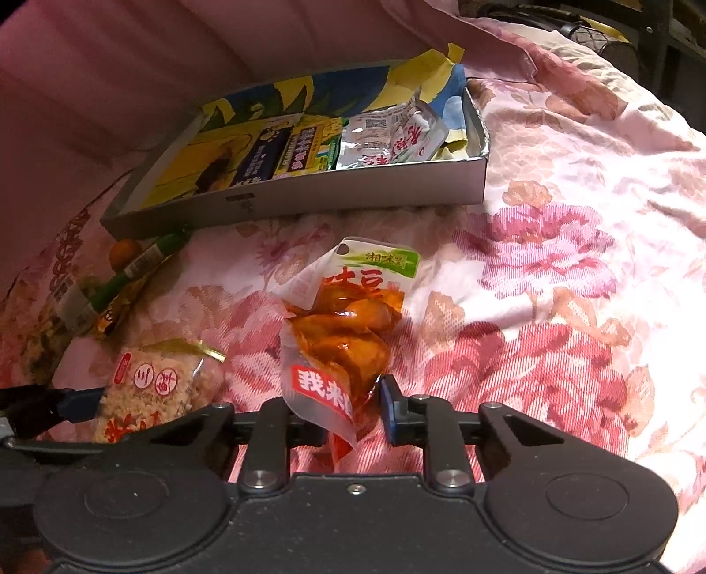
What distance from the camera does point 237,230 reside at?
0.783ft

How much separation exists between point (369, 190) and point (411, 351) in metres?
0.10

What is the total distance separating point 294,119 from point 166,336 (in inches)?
10.33

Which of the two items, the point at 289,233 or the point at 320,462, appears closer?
the point at 320,462

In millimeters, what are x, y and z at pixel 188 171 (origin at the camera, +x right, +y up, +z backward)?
(-189, 150, -315)

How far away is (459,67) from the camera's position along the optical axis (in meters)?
0.26

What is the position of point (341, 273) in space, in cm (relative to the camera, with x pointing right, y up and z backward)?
(-0.7, 1.4, -14.5)

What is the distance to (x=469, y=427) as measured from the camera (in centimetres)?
8.5

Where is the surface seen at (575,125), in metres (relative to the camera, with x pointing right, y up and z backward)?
(0.216, 0.178, -0.237)

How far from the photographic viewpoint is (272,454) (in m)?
0.07

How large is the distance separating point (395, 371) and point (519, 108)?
0.28m

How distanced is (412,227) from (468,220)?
39mm

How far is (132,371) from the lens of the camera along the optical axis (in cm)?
15.7

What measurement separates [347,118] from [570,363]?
289mm

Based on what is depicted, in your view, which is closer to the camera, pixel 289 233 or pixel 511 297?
pixel 511 297

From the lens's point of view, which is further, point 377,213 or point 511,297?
point 377,213

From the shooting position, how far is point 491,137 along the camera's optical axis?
0.824 ft

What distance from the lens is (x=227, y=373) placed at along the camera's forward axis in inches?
7.09

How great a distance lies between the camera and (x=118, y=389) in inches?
5.99

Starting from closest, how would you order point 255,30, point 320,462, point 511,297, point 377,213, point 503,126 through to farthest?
point 320,462
point 511,297
point 377,213
point 503,126
point 255,30

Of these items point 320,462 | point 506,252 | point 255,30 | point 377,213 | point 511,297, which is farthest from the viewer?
point 255,30

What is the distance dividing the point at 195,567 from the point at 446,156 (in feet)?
0.85

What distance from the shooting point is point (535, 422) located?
0.250ft
